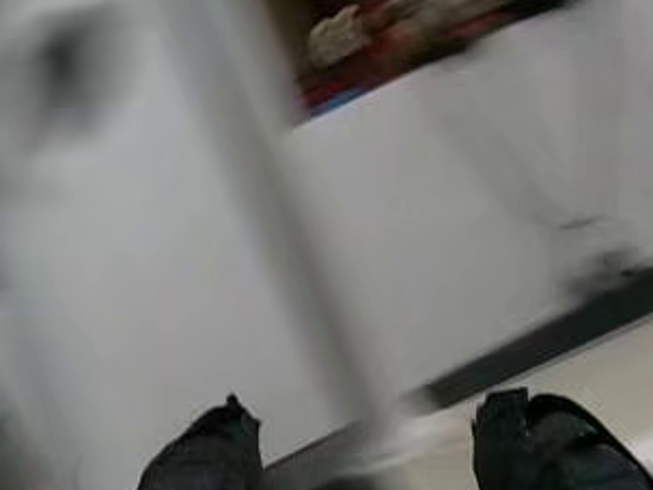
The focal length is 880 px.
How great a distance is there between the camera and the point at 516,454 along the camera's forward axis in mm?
85

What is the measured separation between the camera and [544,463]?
8.0cm

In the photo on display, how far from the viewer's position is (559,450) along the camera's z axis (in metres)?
0.080

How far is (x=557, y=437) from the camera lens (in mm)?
83

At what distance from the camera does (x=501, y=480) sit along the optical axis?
90 mm
